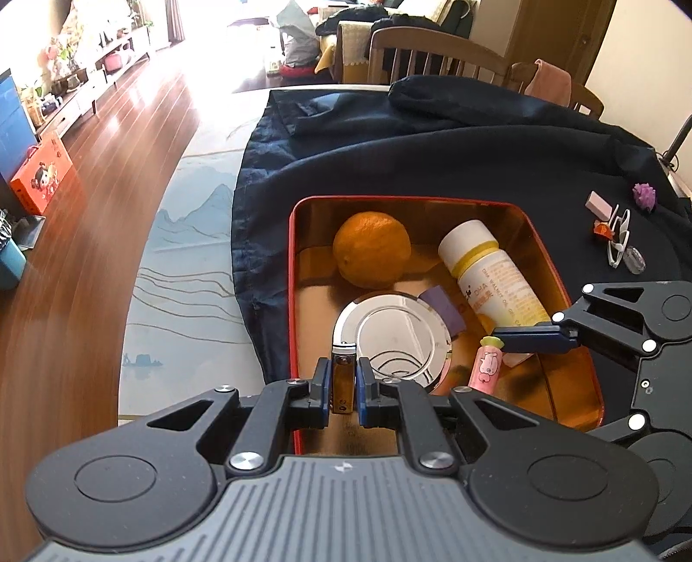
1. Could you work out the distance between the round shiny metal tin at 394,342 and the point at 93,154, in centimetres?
240.7 centimetres.
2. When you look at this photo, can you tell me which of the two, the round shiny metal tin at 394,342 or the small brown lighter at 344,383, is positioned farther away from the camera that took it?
The round shiny metal tin.
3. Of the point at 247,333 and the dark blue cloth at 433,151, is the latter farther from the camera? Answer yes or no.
Yes.
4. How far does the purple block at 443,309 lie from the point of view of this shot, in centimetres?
21.6 centimetres.
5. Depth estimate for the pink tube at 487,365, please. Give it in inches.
6.7 inches.
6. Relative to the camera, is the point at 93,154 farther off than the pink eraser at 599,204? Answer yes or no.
Yes.
